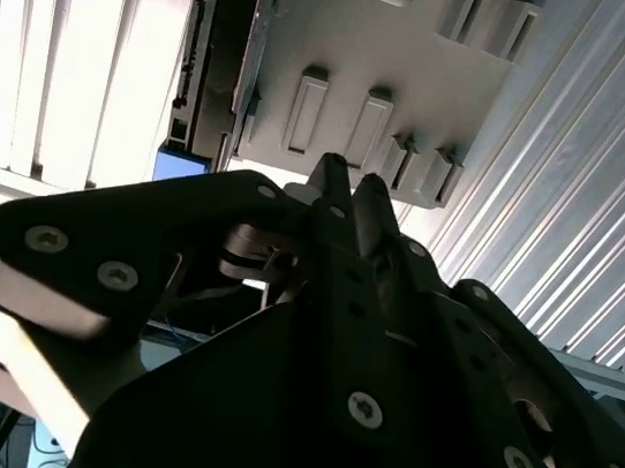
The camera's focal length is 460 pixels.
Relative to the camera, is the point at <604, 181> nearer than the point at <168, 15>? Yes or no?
No
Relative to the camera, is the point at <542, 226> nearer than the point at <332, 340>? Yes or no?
No
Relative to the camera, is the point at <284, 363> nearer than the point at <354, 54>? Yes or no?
Yes
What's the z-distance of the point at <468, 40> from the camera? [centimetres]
28.1 centimeters
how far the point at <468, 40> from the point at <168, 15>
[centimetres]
19.2 centimeters
